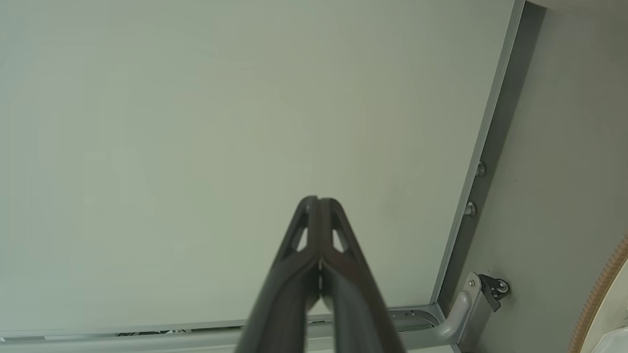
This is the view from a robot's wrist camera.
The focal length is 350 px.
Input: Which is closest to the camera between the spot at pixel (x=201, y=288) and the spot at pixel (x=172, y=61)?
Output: the spot at pixel (x=172, y=61)
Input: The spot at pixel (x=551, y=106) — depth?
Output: roughly 61.3 cm
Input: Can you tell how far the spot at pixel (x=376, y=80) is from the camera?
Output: roughly 62.8 cm
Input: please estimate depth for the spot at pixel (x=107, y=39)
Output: roughly 54.3 cm
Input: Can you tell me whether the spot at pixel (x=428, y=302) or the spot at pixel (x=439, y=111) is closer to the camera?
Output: the spot at pixel (x=439, y=111)
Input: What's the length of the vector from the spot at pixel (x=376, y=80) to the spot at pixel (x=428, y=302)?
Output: roughly 64.3 cm
